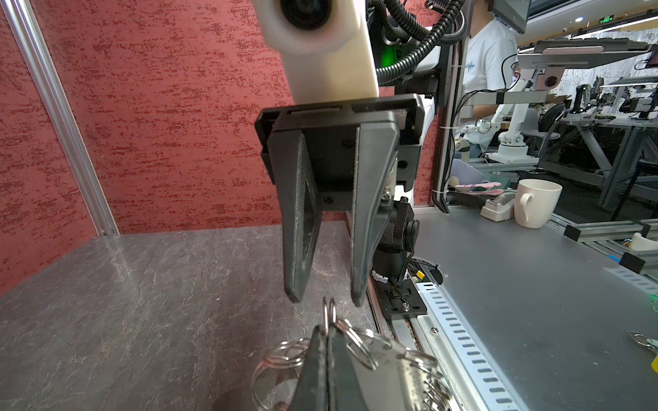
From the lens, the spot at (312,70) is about 12 cm away.
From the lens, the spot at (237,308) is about 41 cm away.
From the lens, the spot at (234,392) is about 29 cm away.
